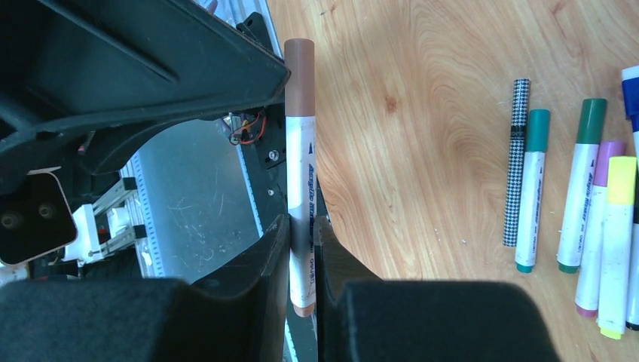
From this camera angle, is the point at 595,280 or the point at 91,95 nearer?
the point at 91,95

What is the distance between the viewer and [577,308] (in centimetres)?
22.8

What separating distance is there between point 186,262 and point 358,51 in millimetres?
483

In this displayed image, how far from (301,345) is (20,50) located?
0.41 metres

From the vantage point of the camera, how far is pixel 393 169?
0.32 m

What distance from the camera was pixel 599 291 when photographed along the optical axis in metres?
0.22

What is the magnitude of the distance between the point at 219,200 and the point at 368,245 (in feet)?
0.89

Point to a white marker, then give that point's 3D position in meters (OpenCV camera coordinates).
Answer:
(301, 181), at (-0.006, 0.001, 0.137)

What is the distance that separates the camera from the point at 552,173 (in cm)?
23.8

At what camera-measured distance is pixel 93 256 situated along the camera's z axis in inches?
33.52

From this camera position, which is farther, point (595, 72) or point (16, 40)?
point (595, 72)

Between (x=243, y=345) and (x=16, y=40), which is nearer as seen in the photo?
(x=243, y=345)

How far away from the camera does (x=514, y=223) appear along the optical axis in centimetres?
25.0

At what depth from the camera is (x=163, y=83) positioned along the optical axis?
10.6 cm

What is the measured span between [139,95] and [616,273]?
291 millimetres

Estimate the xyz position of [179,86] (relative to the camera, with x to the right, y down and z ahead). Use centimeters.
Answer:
(-4.5, -3.1, 10.6)

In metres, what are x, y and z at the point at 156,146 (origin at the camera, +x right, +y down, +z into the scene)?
(-0.320, -0.065, 0.644)

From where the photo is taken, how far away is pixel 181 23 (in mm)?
102
